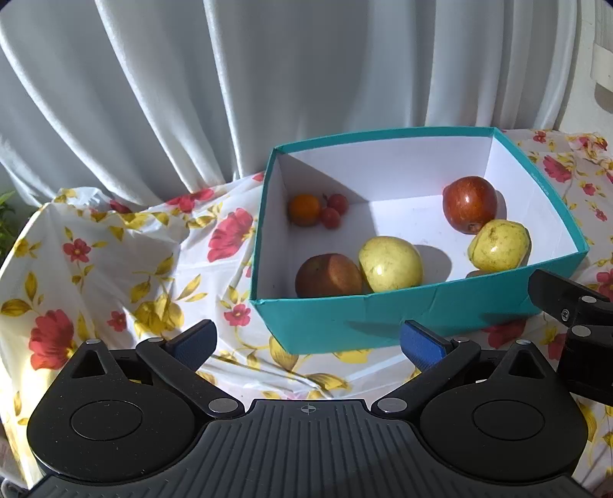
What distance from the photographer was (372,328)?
0.218 m

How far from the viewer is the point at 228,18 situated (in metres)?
0.253

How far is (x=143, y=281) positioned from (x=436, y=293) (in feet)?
1.170

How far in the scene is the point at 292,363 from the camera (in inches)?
10.52

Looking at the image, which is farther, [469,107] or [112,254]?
[469,107]

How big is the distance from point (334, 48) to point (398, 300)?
0.363 meters

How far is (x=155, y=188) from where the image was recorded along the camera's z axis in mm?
465

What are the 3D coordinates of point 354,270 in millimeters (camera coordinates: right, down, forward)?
(45, 16, 264)

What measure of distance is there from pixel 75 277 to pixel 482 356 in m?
0.417

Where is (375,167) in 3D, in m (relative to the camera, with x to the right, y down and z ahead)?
(0.086, -0.106, 0.340)

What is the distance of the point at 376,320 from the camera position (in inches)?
8.10

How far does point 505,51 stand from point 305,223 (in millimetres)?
485

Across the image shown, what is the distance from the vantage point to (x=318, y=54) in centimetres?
34.0

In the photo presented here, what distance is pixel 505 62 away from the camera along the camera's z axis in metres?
0.339

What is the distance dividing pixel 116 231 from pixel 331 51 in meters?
0.407

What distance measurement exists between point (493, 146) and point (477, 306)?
228 mm

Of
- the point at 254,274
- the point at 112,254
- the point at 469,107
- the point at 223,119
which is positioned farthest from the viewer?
the point at 469,107

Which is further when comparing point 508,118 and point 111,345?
point 508,118

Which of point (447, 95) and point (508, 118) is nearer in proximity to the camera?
point (447, 95)

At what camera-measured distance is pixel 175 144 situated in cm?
37.7

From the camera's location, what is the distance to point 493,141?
0.290m

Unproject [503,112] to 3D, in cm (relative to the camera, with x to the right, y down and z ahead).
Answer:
(40.5, -28.9, 43.4)

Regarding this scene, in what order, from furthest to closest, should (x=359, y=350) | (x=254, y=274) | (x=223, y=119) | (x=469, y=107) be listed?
(x=469, y=107) → (x=223, y=119) → (x=359, y=350) → (x=254, y=274)
